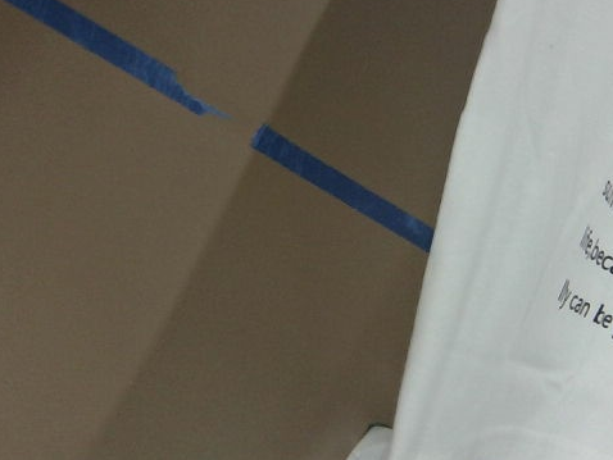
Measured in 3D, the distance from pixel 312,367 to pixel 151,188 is 4 inches.
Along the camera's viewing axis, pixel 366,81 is 9 inches out.
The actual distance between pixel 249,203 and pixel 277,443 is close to 4 inches.
